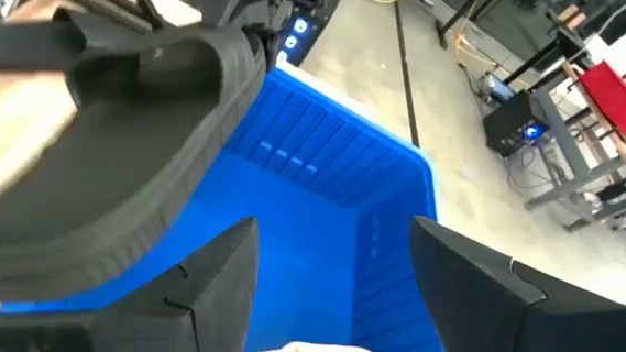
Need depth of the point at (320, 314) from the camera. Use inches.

The point at (320, 314) sits about 23.2 in away.

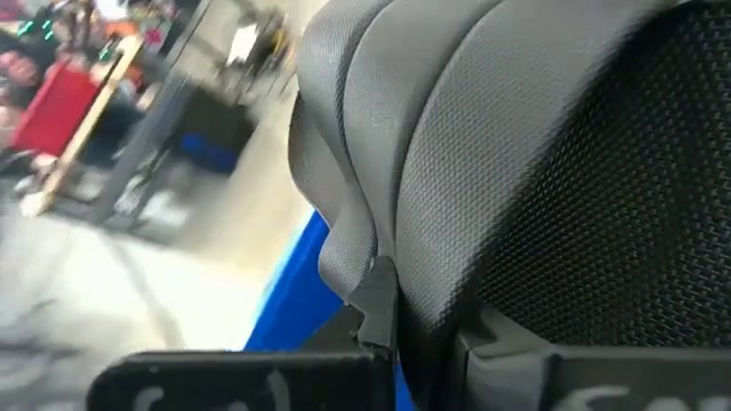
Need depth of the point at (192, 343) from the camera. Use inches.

The point at (192, 343) sits about 88.5 in away.

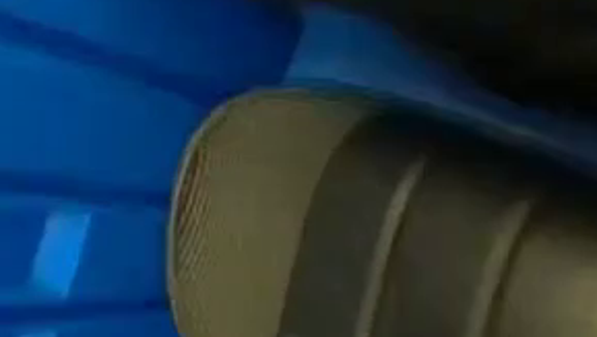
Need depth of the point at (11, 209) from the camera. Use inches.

The point at (11, 209) sits about 6.2 in away.

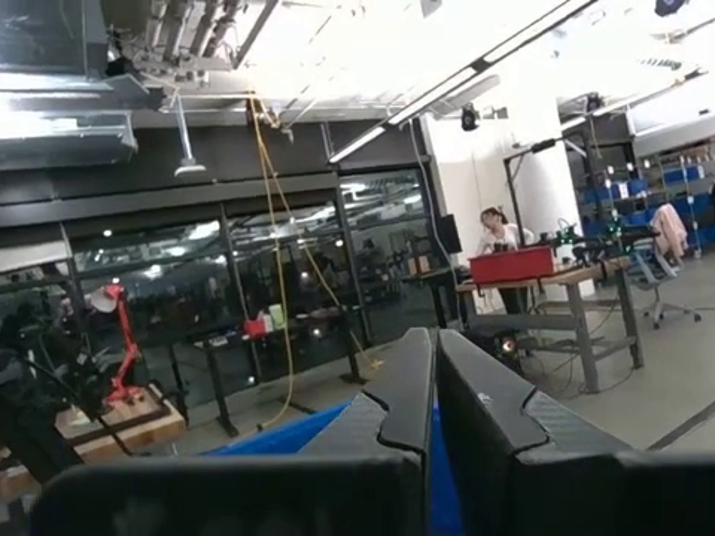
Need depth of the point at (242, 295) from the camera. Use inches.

The point at (242, 295) sits about 195.3 in away.

